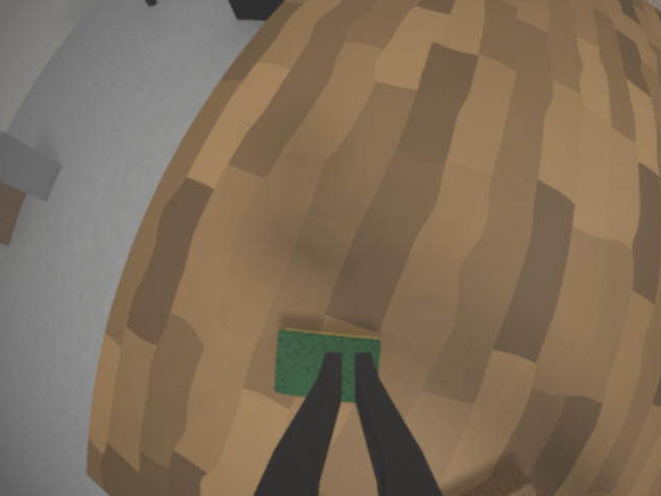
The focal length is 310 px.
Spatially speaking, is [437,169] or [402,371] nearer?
[402,371]

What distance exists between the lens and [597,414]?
208 mm

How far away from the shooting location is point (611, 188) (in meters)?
0.252

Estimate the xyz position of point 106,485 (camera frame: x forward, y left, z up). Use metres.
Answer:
(0.262, 0.324, -0.327)

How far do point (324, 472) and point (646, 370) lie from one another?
38.4 cm

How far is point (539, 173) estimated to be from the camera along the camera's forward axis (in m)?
0.269

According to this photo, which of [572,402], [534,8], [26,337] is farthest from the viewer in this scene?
[26,337]

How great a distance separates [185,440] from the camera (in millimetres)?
264

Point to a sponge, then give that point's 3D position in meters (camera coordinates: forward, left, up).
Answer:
[309, 355], at (0.242, 0.018, -0.088)

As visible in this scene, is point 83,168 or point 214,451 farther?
point 83,168

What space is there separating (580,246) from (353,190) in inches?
9.77

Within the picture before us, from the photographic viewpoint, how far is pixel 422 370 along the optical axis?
0.821 feet

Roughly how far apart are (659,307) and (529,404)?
22.2cm

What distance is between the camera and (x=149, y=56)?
1624 millimetres

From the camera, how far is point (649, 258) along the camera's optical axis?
228 millimetres

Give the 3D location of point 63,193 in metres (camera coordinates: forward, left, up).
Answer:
(1.494, 1.780, 0.351)

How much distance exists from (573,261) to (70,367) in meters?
2.141

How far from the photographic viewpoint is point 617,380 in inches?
8.30
